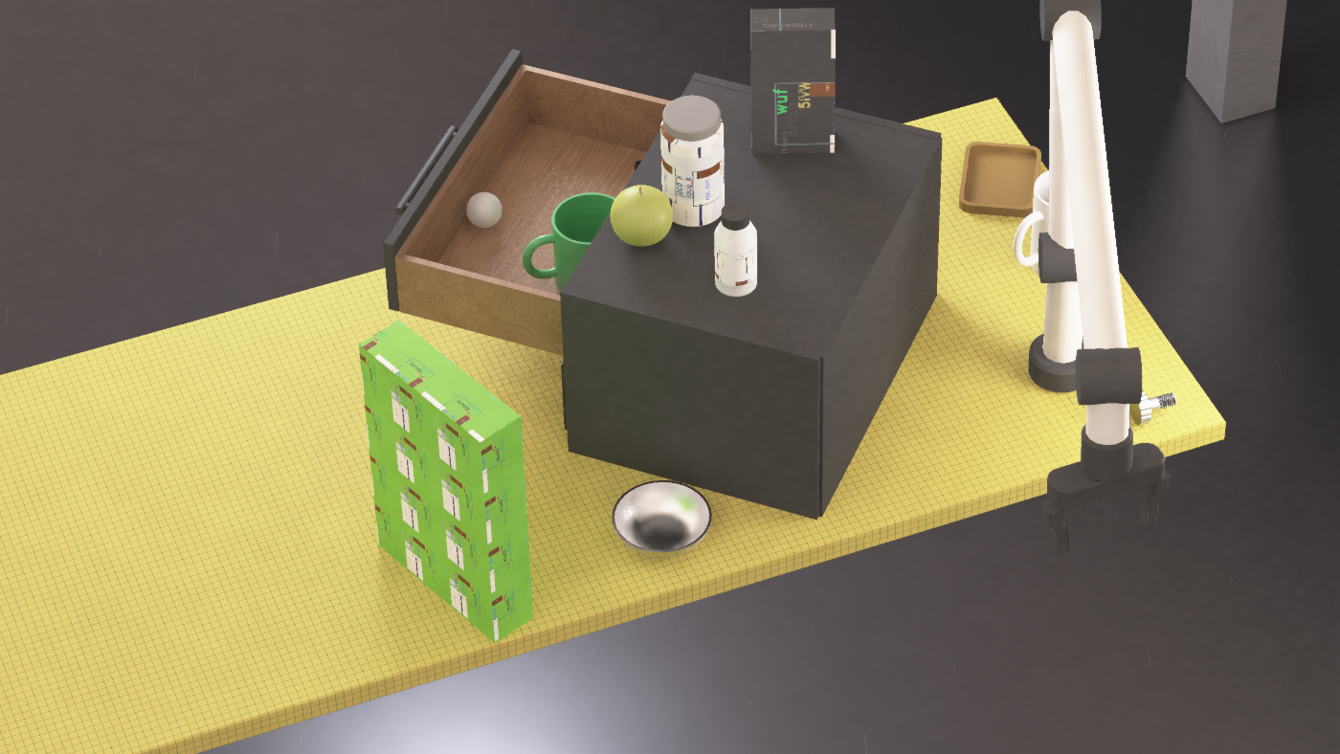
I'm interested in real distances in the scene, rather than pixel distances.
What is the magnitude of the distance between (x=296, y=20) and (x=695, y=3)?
1.973 ft

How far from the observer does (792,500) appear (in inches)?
175.49

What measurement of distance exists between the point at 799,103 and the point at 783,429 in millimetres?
363

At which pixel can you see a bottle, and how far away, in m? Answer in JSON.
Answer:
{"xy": [735, 251], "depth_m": 4.324}

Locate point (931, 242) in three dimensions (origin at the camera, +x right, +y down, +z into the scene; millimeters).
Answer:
(292, -150, 4623)

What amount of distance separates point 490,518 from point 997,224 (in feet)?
2.85

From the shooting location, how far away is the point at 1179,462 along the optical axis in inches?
218.19

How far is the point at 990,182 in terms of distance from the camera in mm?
4844

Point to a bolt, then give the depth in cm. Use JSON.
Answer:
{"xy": [1150, 406], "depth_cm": 454.4}

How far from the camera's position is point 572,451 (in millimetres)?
4541

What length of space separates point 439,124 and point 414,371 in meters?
1.90

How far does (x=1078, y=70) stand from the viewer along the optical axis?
431.3cm

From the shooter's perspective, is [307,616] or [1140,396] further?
[307,616]

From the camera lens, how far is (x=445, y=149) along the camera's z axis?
4.57m

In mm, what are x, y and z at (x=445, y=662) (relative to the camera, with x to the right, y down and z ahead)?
(-234, 298, 4333)

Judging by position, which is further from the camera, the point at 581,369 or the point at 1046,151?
the point at 1046,151

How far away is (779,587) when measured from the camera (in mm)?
5394

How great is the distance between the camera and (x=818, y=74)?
4452 millimetres
